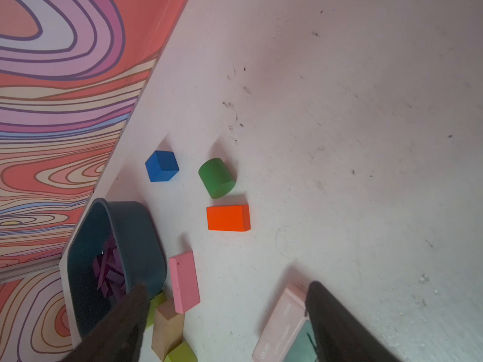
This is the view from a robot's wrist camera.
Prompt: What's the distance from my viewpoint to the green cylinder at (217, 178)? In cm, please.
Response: 21.6cm.

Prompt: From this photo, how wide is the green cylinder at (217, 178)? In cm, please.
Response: 2.9cm.

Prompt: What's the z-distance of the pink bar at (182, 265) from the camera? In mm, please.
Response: 262mm.

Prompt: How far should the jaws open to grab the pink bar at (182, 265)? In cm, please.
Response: 3.1cm.

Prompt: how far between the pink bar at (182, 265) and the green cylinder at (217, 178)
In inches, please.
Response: 4.8in.

